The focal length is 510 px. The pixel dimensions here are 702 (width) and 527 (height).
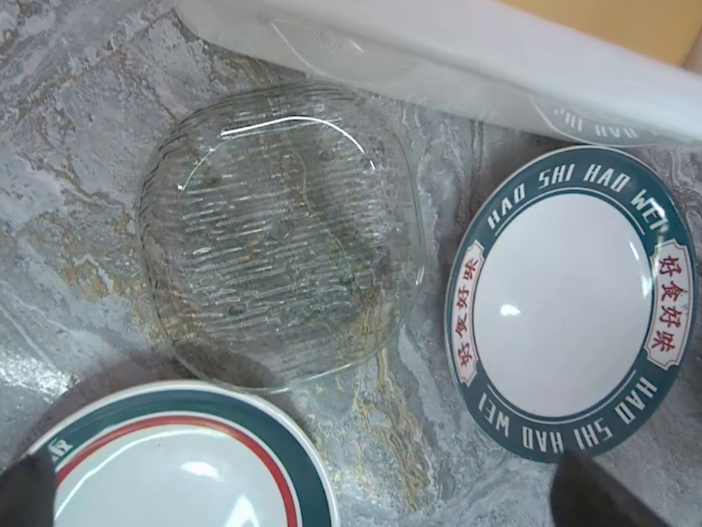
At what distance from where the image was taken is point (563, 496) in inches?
3.98

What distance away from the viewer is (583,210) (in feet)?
1.095

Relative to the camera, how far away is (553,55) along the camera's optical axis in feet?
0.342

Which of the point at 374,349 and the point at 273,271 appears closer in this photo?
the point at 273,271

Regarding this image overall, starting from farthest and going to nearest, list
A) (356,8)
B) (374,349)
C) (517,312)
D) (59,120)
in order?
1. (517,312)
2. (374,349)
3. (59,120)
4. (356,8)

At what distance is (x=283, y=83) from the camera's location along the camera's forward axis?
10.14 inches

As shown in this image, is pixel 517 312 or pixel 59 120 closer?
pixel 59 120

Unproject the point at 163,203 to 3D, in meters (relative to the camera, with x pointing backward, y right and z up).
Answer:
(-0.251, -0.096, 0.029)

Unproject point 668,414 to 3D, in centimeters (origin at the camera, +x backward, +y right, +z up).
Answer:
(-40.0, 21.8, -9.4)

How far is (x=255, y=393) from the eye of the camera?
0.288 meters

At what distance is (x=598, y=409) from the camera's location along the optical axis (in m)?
0.361

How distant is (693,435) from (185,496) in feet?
1.163

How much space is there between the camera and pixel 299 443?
0.286 m

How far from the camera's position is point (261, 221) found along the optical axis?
270 millimetres

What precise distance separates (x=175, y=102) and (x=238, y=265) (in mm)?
85

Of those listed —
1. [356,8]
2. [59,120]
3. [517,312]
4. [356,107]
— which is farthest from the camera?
[517,312]

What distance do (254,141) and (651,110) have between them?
187 millimetres

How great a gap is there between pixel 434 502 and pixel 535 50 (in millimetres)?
298

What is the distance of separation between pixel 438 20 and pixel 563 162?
0.796ft

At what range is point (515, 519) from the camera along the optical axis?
36.8 centimetres

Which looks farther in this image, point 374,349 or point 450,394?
point 450,394

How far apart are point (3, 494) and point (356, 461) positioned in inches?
10.03

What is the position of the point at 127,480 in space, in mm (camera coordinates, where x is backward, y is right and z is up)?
(-271, -116, -103)
